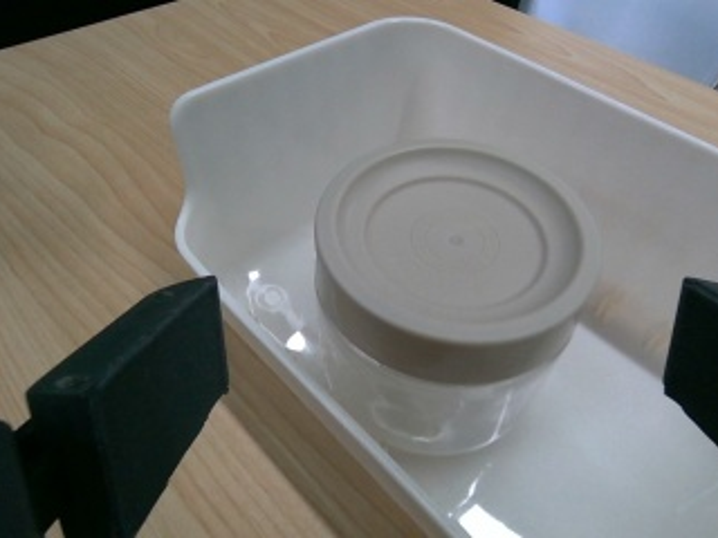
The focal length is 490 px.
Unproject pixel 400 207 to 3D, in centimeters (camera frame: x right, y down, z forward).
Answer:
(1.3, -1.8, 14.5)

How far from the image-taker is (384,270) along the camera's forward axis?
5.04 inches

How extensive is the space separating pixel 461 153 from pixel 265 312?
0.377 ft

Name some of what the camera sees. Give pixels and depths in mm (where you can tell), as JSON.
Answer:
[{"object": "clear jar", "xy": [454, 305]}, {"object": "flat beige lid", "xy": [454, 249], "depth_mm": 135}, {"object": "white tray", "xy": [647, 169], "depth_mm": 172}]

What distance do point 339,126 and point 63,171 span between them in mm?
172

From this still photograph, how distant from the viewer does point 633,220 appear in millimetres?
184

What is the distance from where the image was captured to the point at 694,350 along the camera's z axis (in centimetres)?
7.9

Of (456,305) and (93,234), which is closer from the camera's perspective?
(456,305)

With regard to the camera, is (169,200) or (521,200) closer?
(521,200)

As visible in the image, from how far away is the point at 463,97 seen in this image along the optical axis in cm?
22.4

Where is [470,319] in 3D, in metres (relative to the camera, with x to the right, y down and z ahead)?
(0.027, 0.012, 0.116)

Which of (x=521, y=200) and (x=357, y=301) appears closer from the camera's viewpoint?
(x=357, y=301)

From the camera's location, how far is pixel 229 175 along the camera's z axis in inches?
7.89

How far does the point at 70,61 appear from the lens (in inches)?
14.81

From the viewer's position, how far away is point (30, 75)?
36.3 cm

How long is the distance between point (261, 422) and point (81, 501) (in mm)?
132

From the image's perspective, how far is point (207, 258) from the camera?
8.15 inches

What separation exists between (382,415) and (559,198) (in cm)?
8.7
